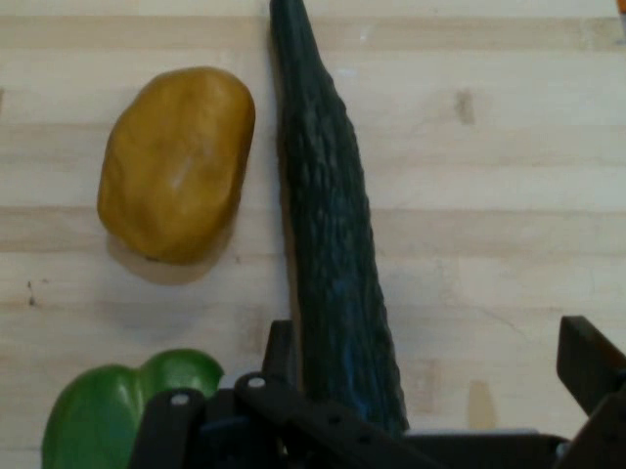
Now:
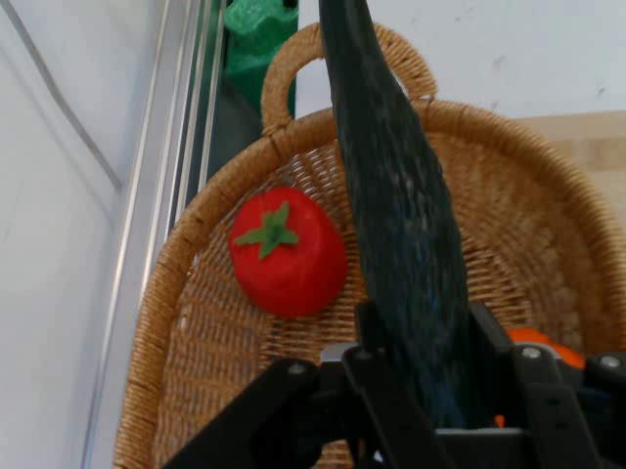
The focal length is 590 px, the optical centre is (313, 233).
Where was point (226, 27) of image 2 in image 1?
out of view
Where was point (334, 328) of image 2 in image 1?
out of view
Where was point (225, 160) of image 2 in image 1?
out of view
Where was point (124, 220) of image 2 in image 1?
out of view
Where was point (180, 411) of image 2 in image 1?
out of view
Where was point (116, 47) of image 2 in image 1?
out of view
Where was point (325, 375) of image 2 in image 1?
on the gripper
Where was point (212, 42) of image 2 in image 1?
out of view
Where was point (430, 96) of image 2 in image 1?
out of view
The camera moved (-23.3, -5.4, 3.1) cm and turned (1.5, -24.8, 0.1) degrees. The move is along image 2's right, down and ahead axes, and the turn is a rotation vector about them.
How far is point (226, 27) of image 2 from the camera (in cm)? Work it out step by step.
Match in image 1: out of view, so can't triangulate
Depth ~ 70.0 cm
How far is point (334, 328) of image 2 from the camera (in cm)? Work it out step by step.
Match in image 1: out of view, so can't triangulate
Depth ~ 38.0 cm
